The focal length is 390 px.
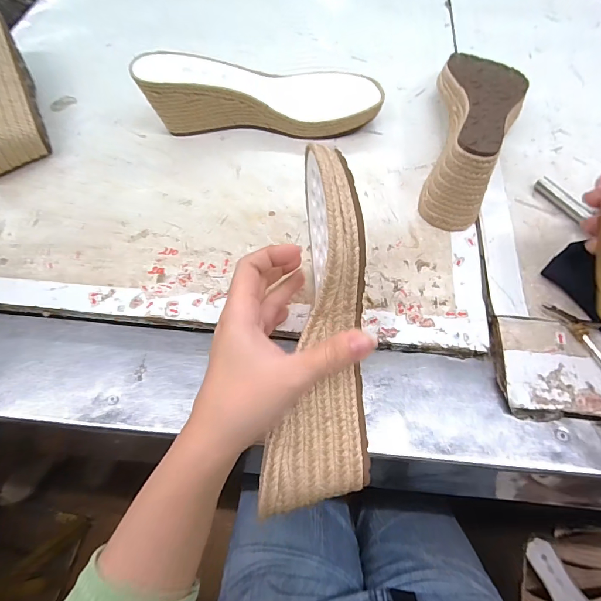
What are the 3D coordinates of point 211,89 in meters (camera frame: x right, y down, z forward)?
(-0.091, -0.217, 0.396)

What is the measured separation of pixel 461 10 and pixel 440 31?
0.062 m

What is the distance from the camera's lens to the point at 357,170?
404 millimetres

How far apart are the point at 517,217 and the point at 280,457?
31.1 cm

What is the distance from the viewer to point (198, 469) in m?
0.209

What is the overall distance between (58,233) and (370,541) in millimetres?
498

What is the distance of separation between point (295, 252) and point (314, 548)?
333mm

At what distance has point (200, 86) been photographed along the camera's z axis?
0.391 meters

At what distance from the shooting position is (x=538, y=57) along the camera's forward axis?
491 millimetres

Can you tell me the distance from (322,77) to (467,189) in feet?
0.688

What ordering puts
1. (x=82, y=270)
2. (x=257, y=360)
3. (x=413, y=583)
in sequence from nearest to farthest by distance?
(x=257, y=360) < (x=82, y=270) < (x=413, y=583)

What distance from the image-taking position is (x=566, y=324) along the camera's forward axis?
31.0cm

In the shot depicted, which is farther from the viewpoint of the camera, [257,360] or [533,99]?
[533,99]

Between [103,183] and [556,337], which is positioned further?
[103,183]

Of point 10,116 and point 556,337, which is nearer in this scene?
point 556,337

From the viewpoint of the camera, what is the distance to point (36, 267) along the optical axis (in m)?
0.361

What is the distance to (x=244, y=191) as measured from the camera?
397mm

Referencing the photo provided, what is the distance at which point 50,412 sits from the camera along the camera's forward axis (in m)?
0.316

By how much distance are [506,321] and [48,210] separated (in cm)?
45.0

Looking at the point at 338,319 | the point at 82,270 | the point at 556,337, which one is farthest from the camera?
the point at 82,270

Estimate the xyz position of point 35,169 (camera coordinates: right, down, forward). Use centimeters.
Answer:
(-29.9, -14.8, 43.5)

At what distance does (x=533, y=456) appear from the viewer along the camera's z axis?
28.2cm

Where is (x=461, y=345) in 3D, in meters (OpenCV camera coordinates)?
(0.131, 0.036, 0.313)
